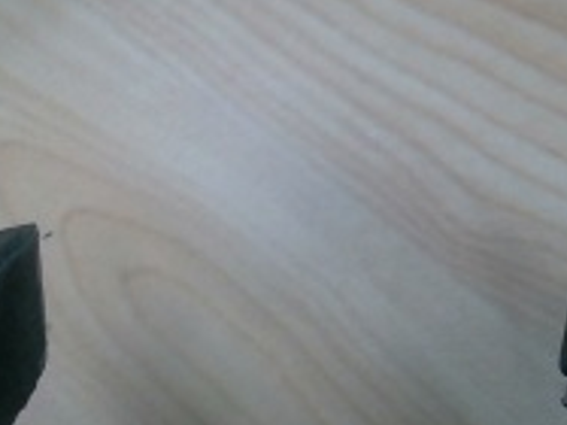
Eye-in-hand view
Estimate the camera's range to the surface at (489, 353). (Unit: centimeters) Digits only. 13.0
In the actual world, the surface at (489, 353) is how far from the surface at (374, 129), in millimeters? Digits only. 57
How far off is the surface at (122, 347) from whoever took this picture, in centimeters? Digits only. 13.2
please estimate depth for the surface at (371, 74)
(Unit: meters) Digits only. 0.164
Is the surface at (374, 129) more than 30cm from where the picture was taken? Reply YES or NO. NO
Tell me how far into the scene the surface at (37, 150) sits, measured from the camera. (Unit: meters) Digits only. 0.156
